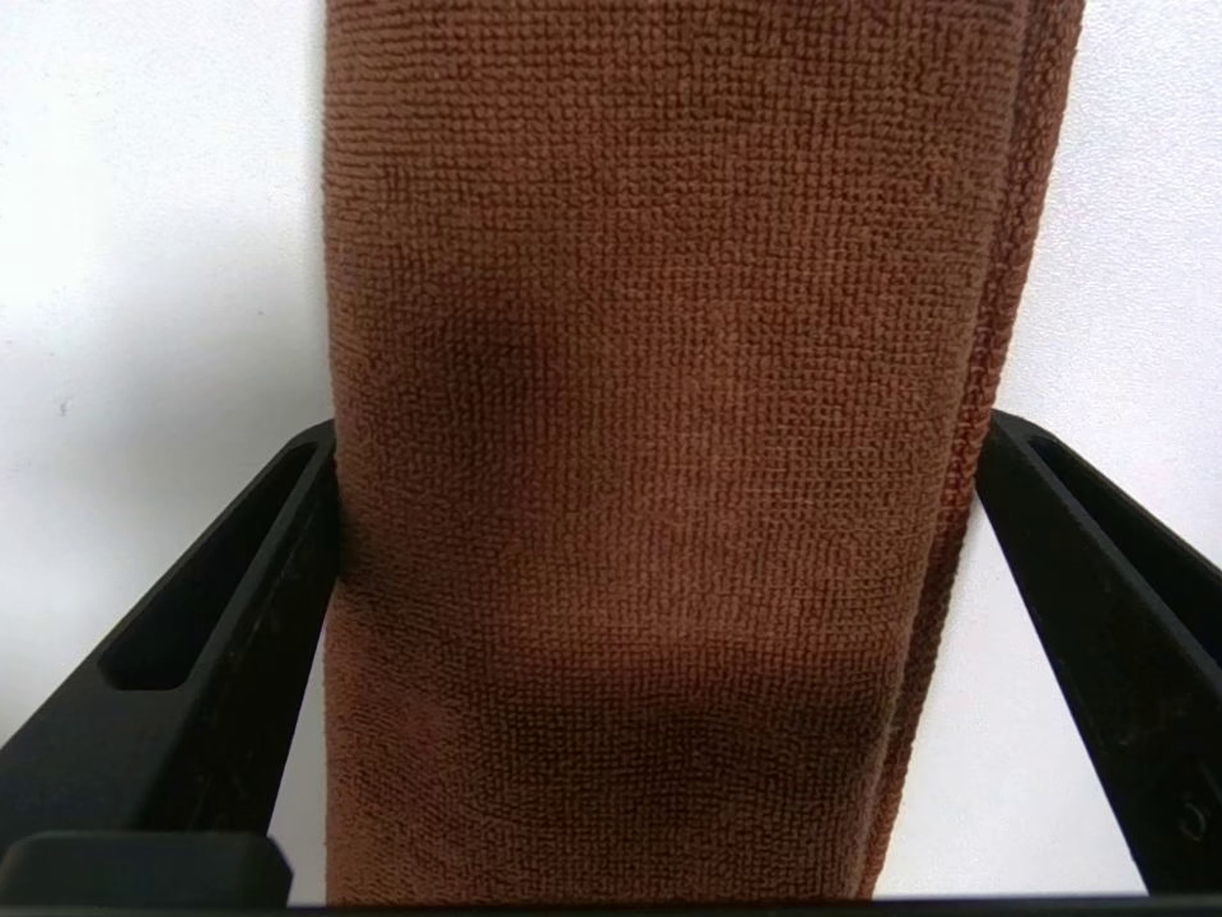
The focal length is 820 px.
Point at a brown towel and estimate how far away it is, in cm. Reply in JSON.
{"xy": [684, 201], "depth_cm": 8.6}
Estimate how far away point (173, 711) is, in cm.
7.0
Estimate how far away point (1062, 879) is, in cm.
16.1
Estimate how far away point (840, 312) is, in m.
0.089
